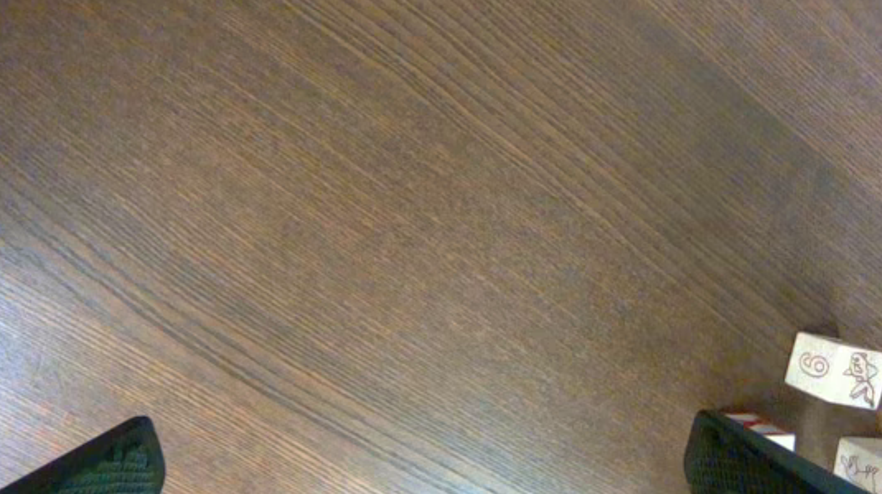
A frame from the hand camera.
tool tip to the pale block at <839, 371> - 10.8 inches.
